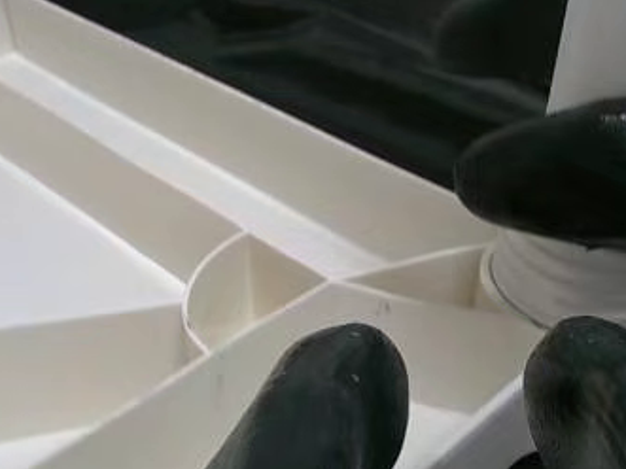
<question>Give the 3D distance separating the point at (589, 411) and the point at (443, 347). I need it in mm.</question>
<answer>98</answer>
<question>What's the depth to the point at (214, 356) (mm)?</question>
<answer>159</answer>
<question>need distance the point at (203, 140) to the point at (468, 435)
I need it in mm.</question>
<answer>165</answer>
<question>From the camera's point of view, which is nearer: the point at (203, 140) or the point at (333, 182)?</question>
<answer>point at (333, 182)</answer>
<question>Between the point at (615, 95) and the point at (443, 347), what's closest to the camera?</question>
<answer>point at (615, 95)</answer>
<question>Quick one: how much further out is the point at (468, 435) than the point at (589, 411) (mm)?</question>
<answer>65</answer>
<question>Calculate the distance from the point at (214, 356) to the point at (615, 95). I need it in mm.</question>
<answer>92</answer>
